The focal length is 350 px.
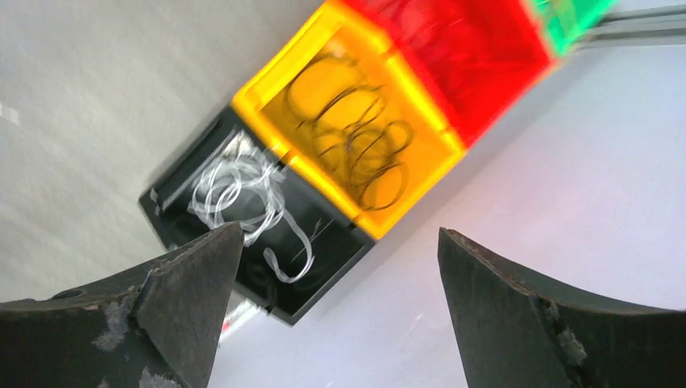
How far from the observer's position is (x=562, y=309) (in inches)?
2.60

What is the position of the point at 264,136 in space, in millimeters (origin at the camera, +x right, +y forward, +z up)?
(-65, 282, 48)

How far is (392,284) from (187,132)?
255mm

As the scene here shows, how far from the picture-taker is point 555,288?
3.24 inches

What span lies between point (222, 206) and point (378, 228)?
15.5 centimetres

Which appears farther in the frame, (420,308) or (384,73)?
(420,308)

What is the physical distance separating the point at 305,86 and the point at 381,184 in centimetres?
12.4

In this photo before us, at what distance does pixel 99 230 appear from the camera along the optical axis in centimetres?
33.4

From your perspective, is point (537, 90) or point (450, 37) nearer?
point (450, 37)

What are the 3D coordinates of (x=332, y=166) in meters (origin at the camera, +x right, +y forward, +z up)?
(-0.013, 0.373, 0.031)

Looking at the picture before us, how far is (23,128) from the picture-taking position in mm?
288

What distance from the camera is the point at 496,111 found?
0.331 meters

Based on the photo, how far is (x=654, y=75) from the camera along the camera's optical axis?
14.32 inches

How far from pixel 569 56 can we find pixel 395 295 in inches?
15.56

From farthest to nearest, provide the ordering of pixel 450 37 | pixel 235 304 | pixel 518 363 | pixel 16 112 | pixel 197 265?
pixel 235 304
pixel 450 37
pixel 16 112
pixel 197 265
pixel 518 363

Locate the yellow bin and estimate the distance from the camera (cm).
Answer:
(279, 56), 29.4 cm

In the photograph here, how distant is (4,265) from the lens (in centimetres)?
31.9

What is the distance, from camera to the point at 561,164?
351 millimetres
